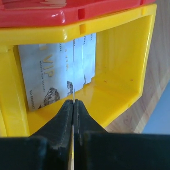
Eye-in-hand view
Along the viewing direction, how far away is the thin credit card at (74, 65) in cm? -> About 22.8 centimeters
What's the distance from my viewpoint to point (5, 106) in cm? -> About 14.3 centimeters
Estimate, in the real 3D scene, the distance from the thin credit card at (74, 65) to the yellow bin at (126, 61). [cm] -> About 6.6 centimeters
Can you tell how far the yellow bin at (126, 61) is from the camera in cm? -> About 23.6 centimeters
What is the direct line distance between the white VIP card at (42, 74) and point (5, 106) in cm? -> About 6.4 centimeters
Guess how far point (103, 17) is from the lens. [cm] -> About 13.6 centimeters
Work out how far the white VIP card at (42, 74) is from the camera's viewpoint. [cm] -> About 19.7 centimeters
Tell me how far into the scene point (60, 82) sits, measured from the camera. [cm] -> About 21.9 centimeters
